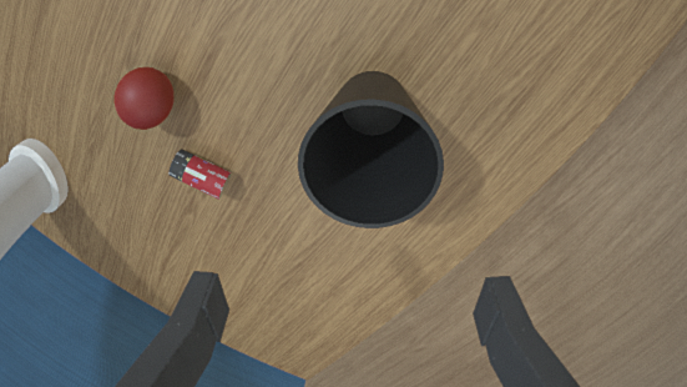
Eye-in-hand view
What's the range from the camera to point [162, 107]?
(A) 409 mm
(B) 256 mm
(B)
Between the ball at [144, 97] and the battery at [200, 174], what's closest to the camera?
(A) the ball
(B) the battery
(A)
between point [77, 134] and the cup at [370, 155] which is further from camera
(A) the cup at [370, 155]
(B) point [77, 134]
(B)
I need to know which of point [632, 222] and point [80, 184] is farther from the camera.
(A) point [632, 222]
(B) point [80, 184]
(A)
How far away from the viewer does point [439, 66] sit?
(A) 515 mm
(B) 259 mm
(B)
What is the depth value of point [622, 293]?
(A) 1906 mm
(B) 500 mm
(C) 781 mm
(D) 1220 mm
(D)
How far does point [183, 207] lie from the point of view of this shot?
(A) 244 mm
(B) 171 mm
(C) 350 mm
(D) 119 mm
(C)
